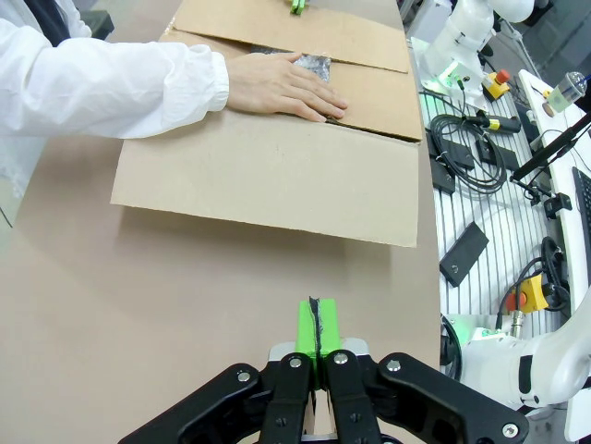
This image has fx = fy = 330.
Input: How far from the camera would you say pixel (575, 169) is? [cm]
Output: 76.1 cm
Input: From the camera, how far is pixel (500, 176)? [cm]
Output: 71.7 cm
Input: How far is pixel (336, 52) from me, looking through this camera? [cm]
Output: 42.2 cm
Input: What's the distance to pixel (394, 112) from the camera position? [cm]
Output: 40.1 cm
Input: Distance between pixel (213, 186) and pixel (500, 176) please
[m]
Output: 0.712 m
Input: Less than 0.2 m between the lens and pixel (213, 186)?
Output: no
